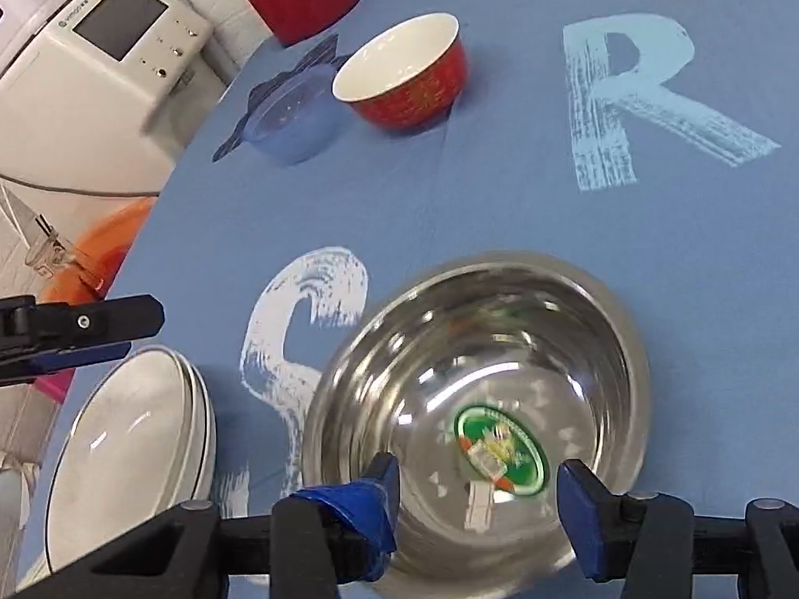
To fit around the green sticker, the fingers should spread 2.8 cm.
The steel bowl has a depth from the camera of 26.7 cm.
